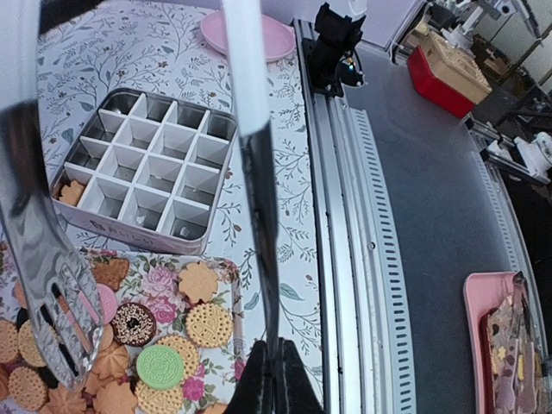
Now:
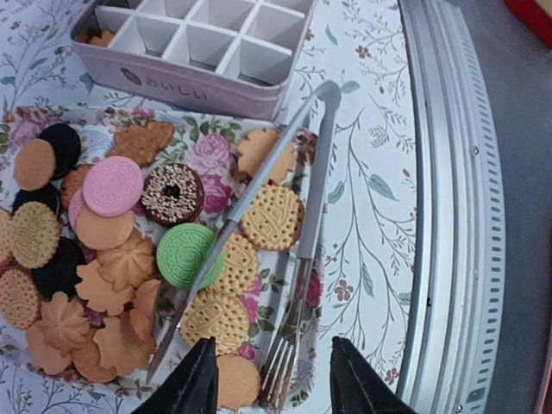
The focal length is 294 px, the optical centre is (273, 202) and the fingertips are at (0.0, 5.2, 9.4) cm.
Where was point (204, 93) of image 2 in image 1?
[151, 240]
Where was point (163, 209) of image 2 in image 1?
[129, 335]
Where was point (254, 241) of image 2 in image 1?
[200, 344]
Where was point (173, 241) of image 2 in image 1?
[146, 359]
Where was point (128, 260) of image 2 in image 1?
[109, 358]
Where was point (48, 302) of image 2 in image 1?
[54, 388]
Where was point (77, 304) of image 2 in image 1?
[76, 390]
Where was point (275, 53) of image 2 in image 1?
[197, 208]
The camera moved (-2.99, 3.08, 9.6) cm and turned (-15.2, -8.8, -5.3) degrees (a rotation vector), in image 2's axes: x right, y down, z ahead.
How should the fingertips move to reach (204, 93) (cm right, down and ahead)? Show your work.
Same point in image 1: (151, 240)
Lens distortion: too large to triangulate
Depth ~ 19.5 cm
Right of the camera ~ -4.9 cm
Down from the camera ~ -7.8 cm
From the fingertips = (right, down, depth) - fingertips = (-4.9, -7.8, 19.5) - (0.0, 5.2, 9.4) = (-4.9, -13.0, 10.1) cm
Between the fingers? no
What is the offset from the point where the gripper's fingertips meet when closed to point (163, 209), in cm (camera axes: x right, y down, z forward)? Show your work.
Same point in image 1: (129, 335)
Lens distortion: too large to triangulate
Depth ~ 18.5 cm
Right of the camera ~ -7.3 cm
Down from the camera ~ 0.4 cm
From the fingertips = (right, down, depth) - fingertips = (-7.3, 0.4, 18.5) - (0.0, 5.2, 9.4) = (-7.3, -4.8, 9.1) cm
Between the fingers? no
